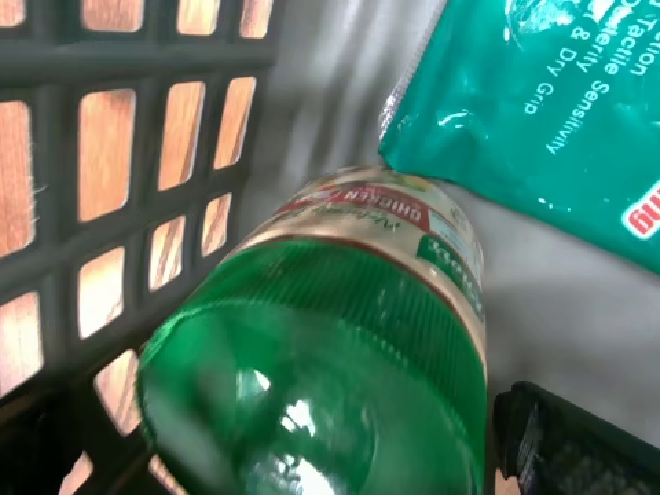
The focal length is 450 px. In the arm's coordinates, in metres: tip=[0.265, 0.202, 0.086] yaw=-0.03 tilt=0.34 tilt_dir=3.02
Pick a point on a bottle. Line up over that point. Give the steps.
Bottle: pixel (312, 373)
Where the gripper would land: (289, 406)
Error right in the picture ≈ 0.009 m
Error up in the picture ≈ 0.022 m
Picture right, in the arm's axes = (cos(yaw), sin(yaw)) = (cos(-0.03), sin(-0.03)) = (1.000, -0.030)
Picture up, in the arm's axes = (-sin(yaw), cos(yaw)) = (0.030, 1.000)
Move = error right × picture right + error up × picture up = 0.009 × (1.000, -0.030) + 0.022 × (0.030, 1.000) = (0.010, 0.022) m
Target = tip + move = (0.265, 0.202) + (0.010, 0.022) = (0.275, 0.224) m
Distance to move = √(0.010² + 0.022²) = 0.024 m
Lined up already (within 0.02 m)? 0.024 ≥ 0.02, so no
